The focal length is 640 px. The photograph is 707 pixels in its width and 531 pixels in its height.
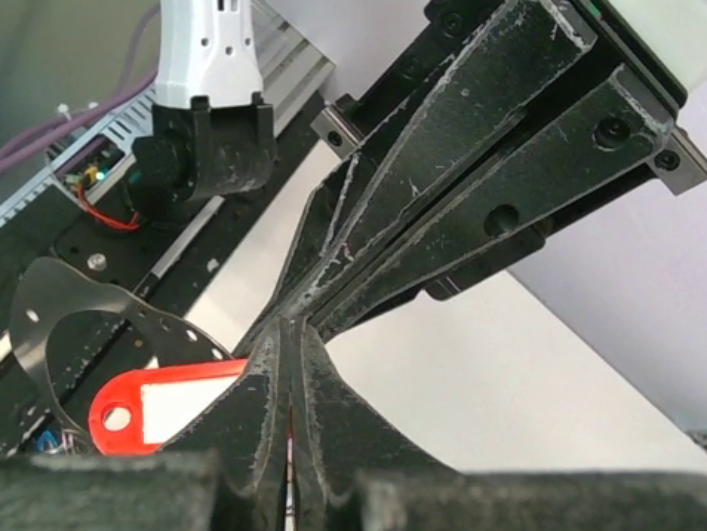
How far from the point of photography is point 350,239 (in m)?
0.168

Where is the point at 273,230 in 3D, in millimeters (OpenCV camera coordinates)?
(-79, -34, 617)

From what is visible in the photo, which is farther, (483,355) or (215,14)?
(483,355)

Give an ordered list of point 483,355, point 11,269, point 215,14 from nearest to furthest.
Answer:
1. point 215,14
2. point 11,269
3. point 483,355

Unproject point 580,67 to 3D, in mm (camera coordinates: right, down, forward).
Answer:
(55, -48, 160)

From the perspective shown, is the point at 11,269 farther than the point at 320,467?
Yes

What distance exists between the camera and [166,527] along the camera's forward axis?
0.031 meters

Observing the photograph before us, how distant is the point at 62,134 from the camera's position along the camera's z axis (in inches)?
20.47

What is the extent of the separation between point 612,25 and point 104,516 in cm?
16.7

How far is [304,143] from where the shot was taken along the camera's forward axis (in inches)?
27.14

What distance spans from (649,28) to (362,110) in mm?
91

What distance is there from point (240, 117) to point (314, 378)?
365 mm

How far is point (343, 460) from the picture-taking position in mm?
76

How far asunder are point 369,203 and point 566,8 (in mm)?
65

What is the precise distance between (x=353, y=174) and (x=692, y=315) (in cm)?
73.7

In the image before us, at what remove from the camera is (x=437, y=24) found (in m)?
0.175

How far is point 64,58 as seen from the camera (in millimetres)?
550

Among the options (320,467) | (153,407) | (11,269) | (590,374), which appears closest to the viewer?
(320,467)

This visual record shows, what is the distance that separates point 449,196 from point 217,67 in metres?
0.298

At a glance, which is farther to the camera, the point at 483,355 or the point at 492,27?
the point at 483,355

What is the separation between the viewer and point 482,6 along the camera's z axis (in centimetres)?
16.8

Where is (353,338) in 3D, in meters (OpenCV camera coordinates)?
(-0.002, 0.070, 0.617)

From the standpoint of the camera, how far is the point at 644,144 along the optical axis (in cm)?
15.4
